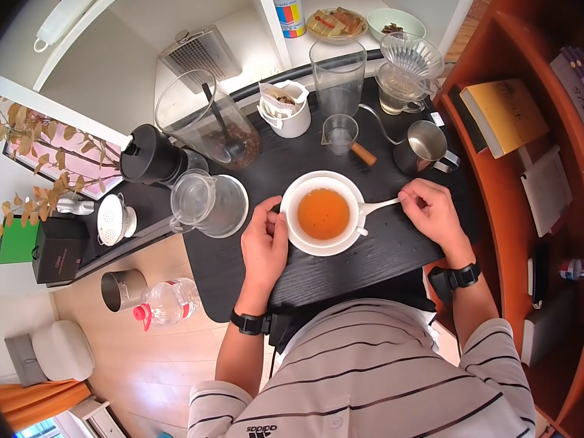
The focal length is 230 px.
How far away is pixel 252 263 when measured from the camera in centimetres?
35.7

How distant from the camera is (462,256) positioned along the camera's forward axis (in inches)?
12.00

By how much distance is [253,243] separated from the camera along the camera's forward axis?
13.74 inches

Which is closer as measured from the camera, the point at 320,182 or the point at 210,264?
the point at 320,182

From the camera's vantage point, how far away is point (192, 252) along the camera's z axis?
448mm

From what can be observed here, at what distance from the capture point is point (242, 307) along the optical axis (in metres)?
0.36

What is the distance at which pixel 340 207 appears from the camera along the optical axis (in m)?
0.37

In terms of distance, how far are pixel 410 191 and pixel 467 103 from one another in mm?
308

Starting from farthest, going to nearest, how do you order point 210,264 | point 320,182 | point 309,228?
point 210,264, point 309,228, point 320,182

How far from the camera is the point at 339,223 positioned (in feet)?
1.21

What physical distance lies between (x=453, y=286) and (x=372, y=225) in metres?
0.19

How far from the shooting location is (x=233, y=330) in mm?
357

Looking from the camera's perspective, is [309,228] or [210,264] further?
[210,264]

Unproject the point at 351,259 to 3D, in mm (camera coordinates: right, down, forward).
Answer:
(104, 71, 393)

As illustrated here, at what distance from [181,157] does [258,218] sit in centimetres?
17.9

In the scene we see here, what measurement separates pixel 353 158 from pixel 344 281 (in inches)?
9.23

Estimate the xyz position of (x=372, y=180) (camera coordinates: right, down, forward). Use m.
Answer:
(0.146, -0.071, 0.402)

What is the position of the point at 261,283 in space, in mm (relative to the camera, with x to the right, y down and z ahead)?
(-49, 102, 355)

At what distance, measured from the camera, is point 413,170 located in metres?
0.37

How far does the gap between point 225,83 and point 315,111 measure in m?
0.21

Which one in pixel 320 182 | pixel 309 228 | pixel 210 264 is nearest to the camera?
pixel 320 182

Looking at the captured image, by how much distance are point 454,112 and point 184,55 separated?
629mm
